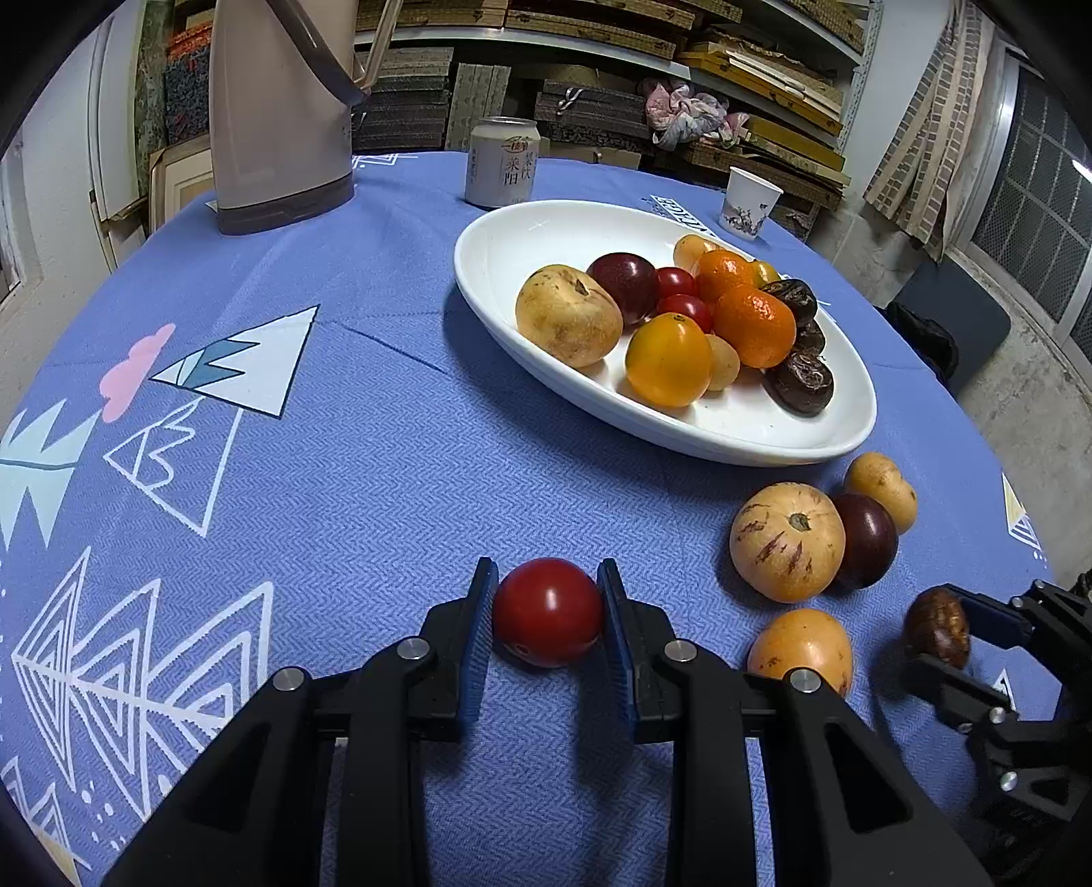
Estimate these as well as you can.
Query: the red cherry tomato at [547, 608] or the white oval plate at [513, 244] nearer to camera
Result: The red cherry tomato.
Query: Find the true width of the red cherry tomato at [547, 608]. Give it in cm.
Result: 2.9cm.
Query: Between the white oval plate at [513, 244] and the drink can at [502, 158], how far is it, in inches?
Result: 5.6in.
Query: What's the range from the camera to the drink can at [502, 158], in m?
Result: 0.294m.
